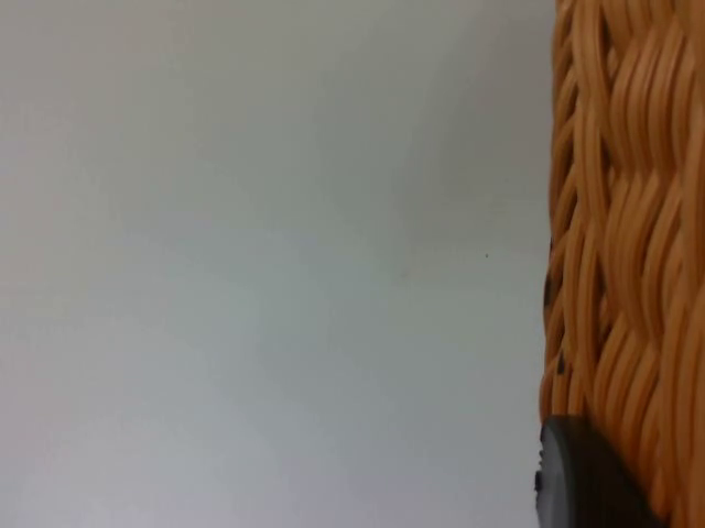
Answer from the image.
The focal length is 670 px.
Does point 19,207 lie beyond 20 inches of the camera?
No
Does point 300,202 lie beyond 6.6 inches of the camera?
Yes
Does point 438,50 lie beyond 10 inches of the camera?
Yes
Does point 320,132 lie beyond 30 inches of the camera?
No
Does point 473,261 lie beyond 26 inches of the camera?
No
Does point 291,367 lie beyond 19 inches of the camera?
No
